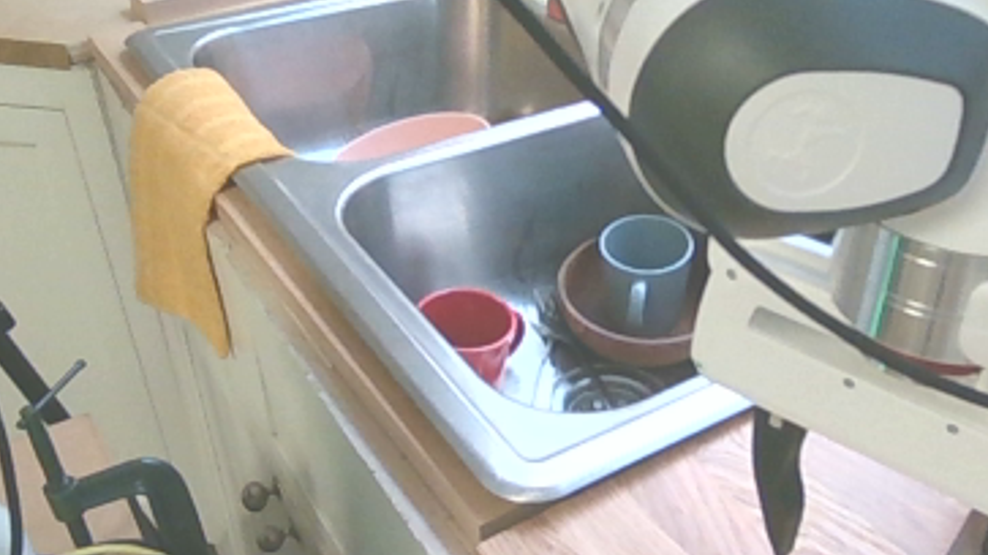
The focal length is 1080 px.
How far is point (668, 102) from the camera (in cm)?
31.0
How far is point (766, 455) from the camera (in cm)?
50.4
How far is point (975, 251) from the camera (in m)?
0.361
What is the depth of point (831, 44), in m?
0.295
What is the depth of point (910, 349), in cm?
38.8
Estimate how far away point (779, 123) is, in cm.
30.7
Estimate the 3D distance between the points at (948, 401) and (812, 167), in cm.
15.2
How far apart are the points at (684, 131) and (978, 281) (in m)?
0.125
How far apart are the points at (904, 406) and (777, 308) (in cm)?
6.5
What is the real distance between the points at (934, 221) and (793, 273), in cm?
8.7
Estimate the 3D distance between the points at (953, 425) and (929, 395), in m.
0.015
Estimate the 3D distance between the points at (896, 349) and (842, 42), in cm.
15.2
